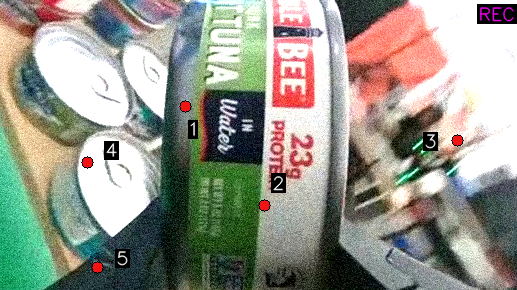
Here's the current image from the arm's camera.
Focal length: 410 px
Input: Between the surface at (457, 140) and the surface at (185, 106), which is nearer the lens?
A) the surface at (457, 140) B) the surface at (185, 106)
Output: B)
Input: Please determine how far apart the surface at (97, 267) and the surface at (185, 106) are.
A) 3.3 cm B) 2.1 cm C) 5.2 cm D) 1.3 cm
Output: A)
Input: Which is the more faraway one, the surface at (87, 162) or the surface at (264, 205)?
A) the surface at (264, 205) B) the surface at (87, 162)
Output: B)
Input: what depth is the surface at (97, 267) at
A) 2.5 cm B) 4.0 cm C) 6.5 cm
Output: C)
